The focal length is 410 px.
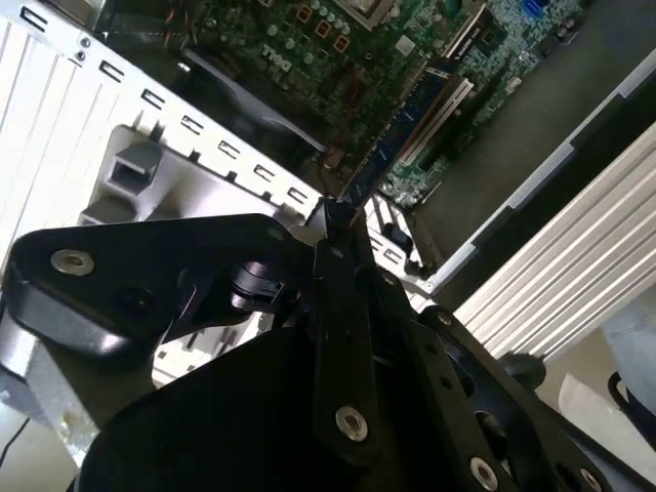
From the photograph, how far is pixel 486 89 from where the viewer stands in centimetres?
34.7

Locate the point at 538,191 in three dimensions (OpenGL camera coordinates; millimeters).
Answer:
(121, 31, -230)

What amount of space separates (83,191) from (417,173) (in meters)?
0.334

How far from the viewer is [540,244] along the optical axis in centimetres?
43.3

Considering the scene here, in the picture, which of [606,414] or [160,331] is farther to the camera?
[606,414]

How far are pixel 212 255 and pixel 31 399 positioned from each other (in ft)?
0.141

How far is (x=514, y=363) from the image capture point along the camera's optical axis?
0.507 m

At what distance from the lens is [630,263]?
0.450 meters

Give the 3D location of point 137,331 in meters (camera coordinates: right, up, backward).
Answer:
(-0.031, -0.014, -0.066)

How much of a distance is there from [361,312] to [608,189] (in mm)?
425

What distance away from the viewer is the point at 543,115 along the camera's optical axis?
29.5 centimetres

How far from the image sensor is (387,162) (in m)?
0.152

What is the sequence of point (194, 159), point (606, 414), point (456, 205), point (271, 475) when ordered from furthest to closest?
point (606, 414) → point (194, 159) → point (456, 205) → point (271, 475)

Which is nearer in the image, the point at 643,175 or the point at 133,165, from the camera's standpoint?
the point at 133,165

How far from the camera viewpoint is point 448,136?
365mm

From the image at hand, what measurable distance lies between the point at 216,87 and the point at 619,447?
51.45 inches

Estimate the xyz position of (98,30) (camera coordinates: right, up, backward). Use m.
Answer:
(-0.117, 0.111, -0.206)

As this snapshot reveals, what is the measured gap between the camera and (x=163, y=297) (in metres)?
0.074

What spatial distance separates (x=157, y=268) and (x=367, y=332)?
0.045 m

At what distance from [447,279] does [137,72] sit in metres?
0.210

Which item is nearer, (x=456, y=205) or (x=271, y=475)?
(x=271, y=475)

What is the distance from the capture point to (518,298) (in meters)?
0.463

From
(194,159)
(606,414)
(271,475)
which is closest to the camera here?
(271,475)
